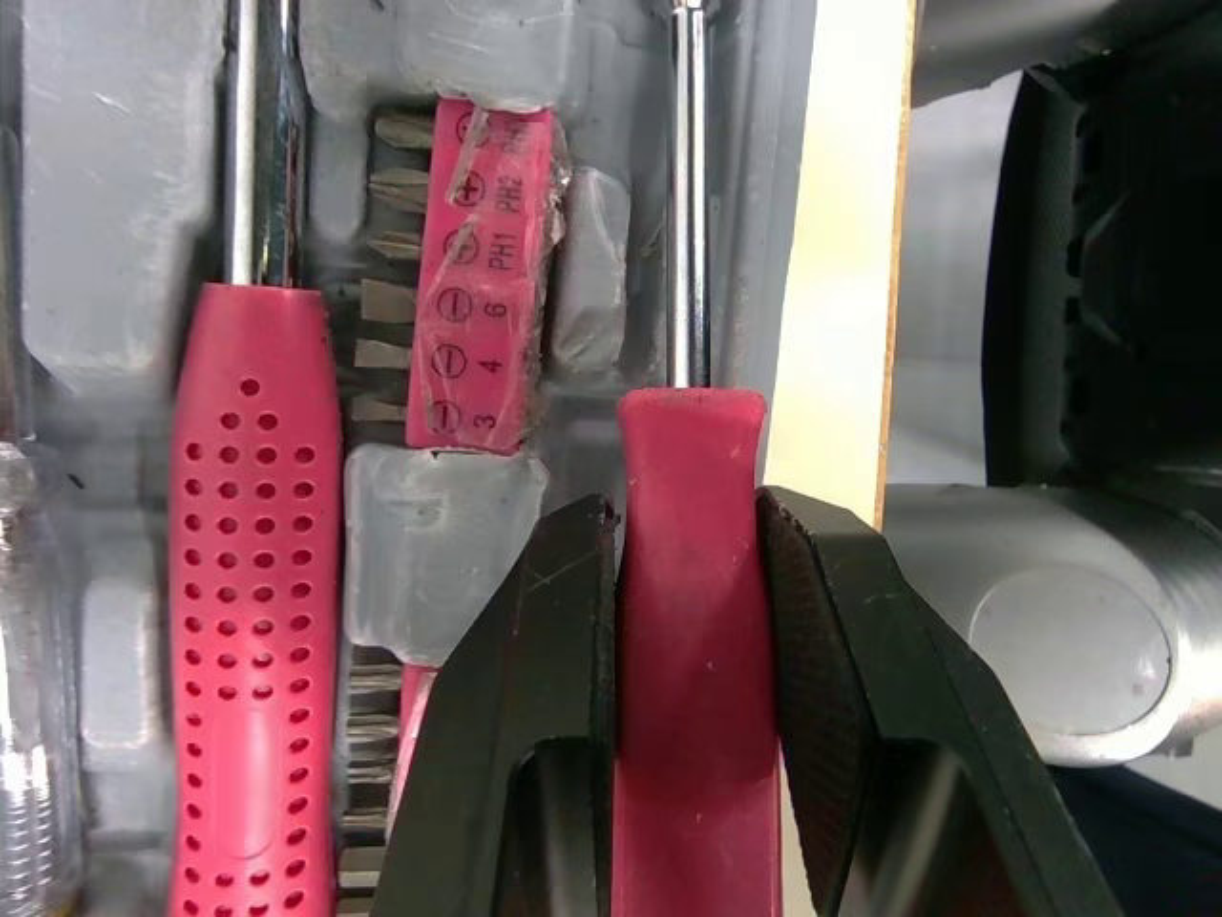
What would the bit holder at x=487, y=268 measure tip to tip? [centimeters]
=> Best guess, 4.6 centimeters.
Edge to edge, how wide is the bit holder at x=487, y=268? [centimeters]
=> About 1.7 centimeters across.
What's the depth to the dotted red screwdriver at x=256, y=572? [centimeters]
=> That's 9.6 centimeters.
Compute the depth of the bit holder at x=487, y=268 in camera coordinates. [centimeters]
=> Its depth is about 10.3 centimeters.
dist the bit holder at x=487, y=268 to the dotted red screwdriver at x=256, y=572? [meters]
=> Somewhere around 0.051 meters.
